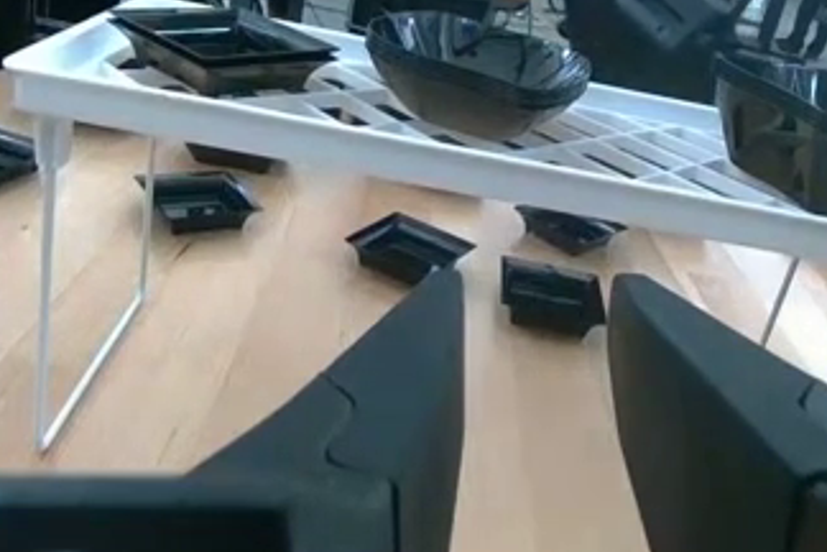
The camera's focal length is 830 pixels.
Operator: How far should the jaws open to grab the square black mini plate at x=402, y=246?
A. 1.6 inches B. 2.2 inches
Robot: B
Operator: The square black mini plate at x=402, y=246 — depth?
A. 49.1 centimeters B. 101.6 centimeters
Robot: A
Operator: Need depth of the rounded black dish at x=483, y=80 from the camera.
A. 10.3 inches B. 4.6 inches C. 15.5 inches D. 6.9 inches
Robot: A
